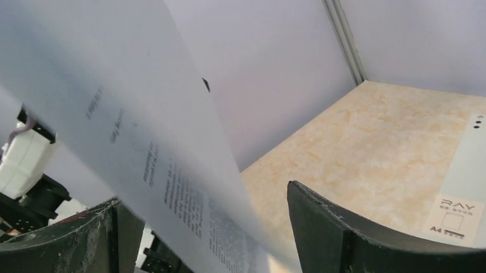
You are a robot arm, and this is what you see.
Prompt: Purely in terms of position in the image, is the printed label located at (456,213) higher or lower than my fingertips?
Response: Lower.

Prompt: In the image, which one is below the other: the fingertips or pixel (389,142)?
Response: The fingertips.

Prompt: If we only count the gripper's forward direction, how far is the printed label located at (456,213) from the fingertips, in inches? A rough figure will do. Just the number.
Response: 4

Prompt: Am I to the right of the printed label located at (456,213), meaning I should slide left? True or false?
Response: False.

